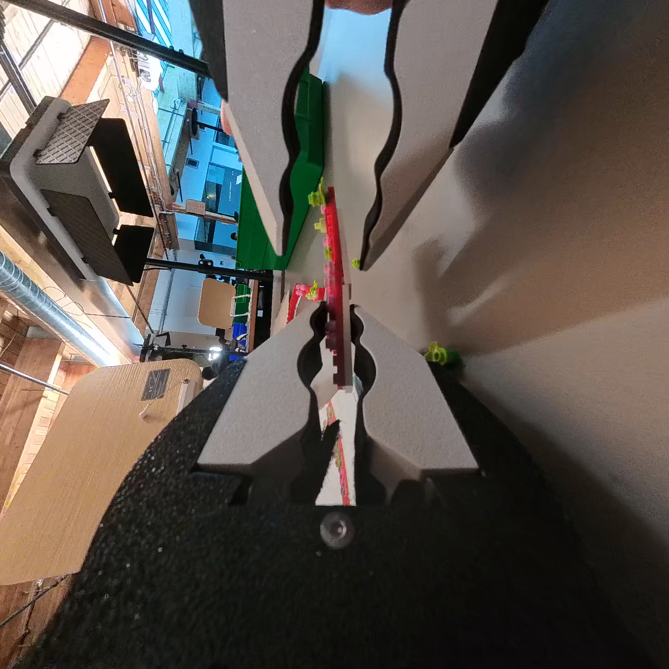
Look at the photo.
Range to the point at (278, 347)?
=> Maybe 10.1 centimeters.
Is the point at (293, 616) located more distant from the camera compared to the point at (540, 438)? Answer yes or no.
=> No
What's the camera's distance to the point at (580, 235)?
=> Roughly 8.3 centimeters.
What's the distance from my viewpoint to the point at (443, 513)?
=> Roughly 5.2 centimeters from the viewpoint.
